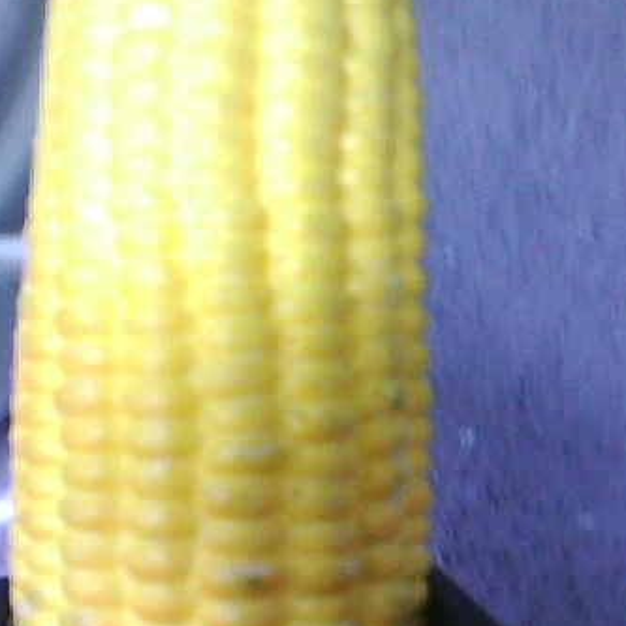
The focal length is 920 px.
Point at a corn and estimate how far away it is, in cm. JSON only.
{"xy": [222, 433], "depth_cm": 8.5}
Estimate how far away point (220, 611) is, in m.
0.085
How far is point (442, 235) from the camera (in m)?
0.314
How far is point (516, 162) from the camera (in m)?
0.317
